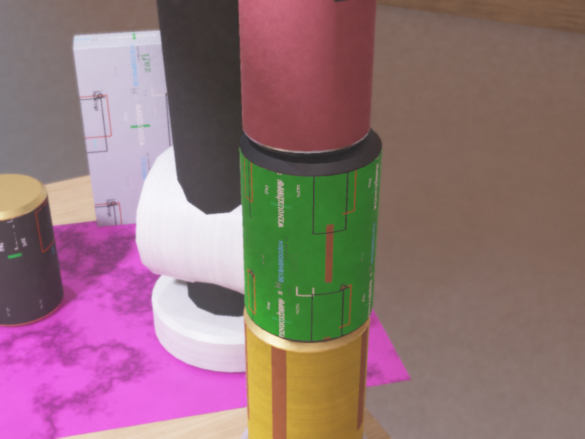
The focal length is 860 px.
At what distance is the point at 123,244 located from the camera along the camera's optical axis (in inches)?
32.72

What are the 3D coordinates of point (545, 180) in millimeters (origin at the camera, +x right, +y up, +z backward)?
(713, 110, -2411)

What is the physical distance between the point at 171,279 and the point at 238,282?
9.9 cm

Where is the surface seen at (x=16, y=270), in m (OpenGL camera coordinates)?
(-0.222, -0.041, -0.688)

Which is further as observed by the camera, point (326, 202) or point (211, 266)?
point (211, 266)

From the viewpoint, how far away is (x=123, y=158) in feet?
2.71

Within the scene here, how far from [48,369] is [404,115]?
225.3 cm

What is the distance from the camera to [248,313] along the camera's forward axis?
48.5 cm

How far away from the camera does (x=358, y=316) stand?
1.544 feet

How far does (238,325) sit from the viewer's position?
66.3 cm

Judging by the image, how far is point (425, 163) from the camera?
2502mm

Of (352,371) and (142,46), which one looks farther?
(142,46)

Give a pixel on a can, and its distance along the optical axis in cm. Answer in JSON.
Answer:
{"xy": [305, 385], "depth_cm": 48.4}

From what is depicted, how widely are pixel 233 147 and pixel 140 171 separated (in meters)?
0.27

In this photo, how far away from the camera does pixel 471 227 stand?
218.7 centimetres

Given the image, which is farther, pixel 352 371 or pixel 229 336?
pixel 229 336

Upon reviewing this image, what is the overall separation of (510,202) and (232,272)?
5.858 feet

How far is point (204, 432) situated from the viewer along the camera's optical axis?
613 mm
